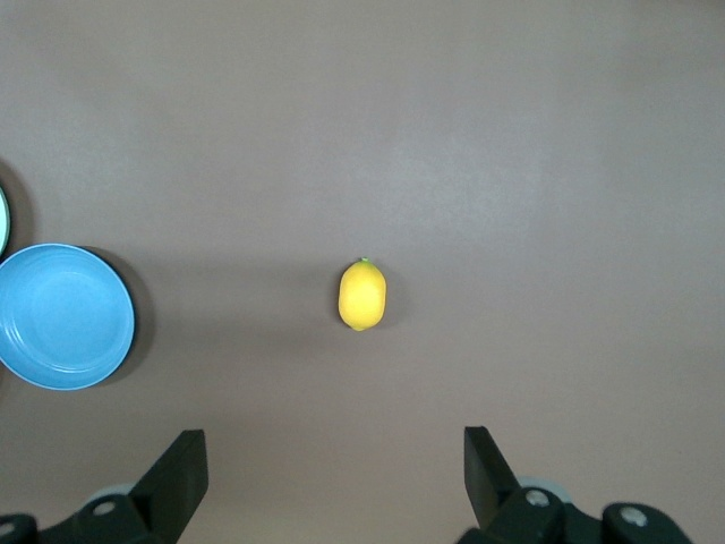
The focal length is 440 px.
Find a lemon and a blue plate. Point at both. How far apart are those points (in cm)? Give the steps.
Lemon: at (360, 305), depth ≈ 53.8 cm
Blue plate: at (66, 308), depth ≈ 58.9 cm
Offset across the image ≈ 40.0 cm
Depth offset = 58.9 − 53.8 = 5.1 cm
Straight-line distance = √(offset across the image² + depth offset²) = √(40.0² + 5.1²) = 40.3 cm
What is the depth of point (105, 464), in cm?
62.4
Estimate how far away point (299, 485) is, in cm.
62.5
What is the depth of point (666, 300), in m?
0.59
